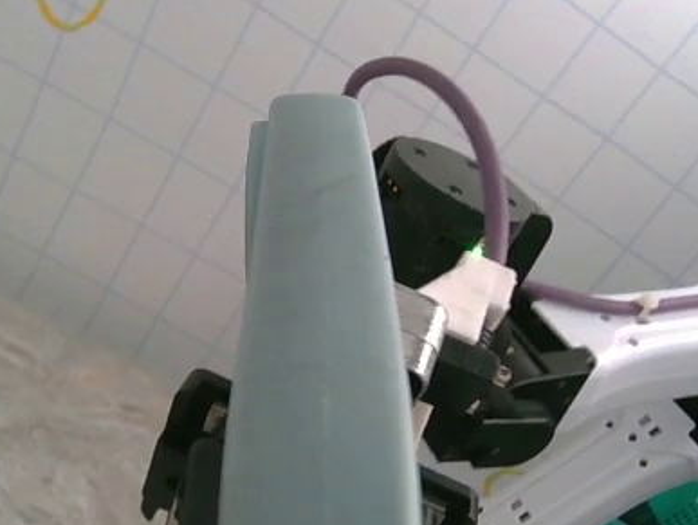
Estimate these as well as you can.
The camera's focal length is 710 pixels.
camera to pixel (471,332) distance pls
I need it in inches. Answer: 7.0 in
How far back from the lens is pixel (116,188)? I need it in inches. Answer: 28.5 in
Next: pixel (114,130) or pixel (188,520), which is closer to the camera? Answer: Pixel (188,520)
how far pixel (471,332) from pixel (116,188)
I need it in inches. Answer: 24.3 in
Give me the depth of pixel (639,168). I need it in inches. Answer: 28.6 in
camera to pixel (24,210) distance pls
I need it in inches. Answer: 28.7 in
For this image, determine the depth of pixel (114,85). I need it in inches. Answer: 26.9 in
